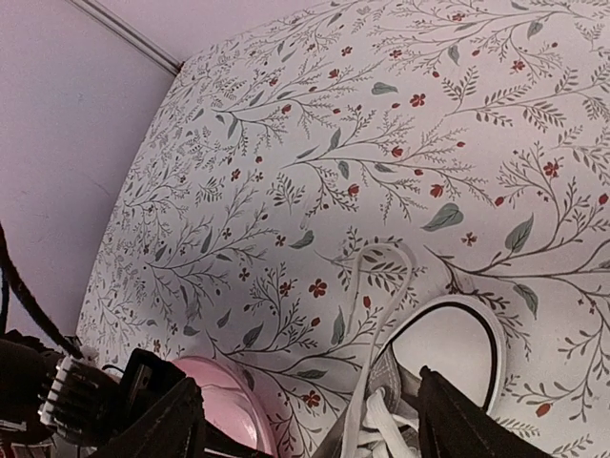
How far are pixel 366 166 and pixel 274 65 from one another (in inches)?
10.45

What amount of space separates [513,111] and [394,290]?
0.18m

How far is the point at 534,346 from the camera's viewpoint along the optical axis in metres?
0.17

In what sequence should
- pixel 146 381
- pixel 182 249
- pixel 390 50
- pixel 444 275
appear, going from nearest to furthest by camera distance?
pixel 146 381 < pixel 444 275 < pixel 390 50 < pixel 182 249

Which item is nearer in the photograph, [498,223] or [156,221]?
[498,223]

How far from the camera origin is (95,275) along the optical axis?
0.58 metres

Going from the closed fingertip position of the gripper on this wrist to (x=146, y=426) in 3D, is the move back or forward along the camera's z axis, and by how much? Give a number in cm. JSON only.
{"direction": "back", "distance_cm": 3.1}

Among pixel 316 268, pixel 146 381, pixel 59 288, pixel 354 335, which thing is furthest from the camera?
pixel 59 288

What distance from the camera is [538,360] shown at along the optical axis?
0.16 metres

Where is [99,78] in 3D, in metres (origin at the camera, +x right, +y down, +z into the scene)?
(-0.485, -0.347, 0.601)

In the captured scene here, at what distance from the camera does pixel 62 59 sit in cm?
51.6

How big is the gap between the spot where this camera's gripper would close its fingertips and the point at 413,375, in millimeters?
102

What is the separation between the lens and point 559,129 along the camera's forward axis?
198 mm

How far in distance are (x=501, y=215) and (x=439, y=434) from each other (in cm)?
18.2

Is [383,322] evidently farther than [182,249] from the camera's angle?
No

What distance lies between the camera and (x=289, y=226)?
32.1 cm

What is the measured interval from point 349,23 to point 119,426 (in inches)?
19.59

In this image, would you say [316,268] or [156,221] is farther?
[156,221]

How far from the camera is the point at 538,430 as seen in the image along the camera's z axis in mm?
144

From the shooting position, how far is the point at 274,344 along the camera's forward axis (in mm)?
282

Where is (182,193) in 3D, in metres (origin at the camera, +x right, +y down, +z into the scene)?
(-0.186, -0.051, 0.463)

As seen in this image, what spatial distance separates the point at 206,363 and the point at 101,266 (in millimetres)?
437

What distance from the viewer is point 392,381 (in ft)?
0.56

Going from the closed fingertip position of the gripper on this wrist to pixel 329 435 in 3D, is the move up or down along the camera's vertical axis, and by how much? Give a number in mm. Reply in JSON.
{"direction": "down", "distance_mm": 86}

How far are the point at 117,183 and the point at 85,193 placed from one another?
0.287 feet

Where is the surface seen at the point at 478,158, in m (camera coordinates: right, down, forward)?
(0.139, -0.055, 0.233)

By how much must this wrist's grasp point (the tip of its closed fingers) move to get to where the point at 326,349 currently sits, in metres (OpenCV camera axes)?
(0.015, 0.048, 0.160)
